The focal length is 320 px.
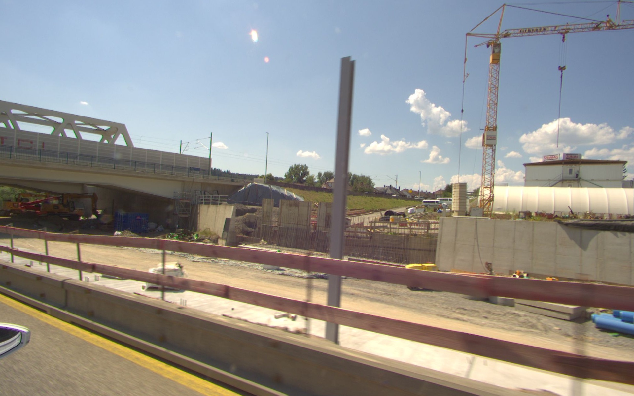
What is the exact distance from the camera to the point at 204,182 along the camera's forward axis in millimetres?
49168

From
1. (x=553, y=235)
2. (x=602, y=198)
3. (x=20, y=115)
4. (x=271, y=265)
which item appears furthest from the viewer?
(x=20, y=115)

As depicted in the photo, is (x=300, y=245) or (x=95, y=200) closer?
(x=300, y=245)

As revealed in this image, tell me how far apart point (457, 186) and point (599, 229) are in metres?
17.9

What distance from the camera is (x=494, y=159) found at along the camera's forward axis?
38.1 m

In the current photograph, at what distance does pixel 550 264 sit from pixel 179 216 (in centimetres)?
4253

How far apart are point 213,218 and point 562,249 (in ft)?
117

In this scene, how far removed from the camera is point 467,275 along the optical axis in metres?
24.1

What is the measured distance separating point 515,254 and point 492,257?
1.52m

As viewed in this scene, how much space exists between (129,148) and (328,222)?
38743 mm

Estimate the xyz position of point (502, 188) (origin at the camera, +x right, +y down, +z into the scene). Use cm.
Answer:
(3029, -244, 5305)

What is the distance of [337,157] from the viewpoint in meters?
6.65

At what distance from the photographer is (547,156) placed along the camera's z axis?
66.4m

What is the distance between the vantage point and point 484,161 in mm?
39002

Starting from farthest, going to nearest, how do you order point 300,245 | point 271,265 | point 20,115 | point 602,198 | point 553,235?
point 20,115 → point 602,198 → point 300,245 → point 553,235 → point 271,265

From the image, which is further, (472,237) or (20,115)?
(20,115)

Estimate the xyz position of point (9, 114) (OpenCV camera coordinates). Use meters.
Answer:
(-47.83, -13.39, 50.37)

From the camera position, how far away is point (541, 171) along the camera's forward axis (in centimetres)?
6412

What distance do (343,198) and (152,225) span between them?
47177mm

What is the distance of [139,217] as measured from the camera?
4225 centimetres

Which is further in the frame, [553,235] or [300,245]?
[300,245]

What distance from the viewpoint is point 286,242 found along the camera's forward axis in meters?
35.8

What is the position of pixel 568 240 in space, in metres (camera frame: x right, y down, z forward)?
(16.76, 2.30, 21.61)
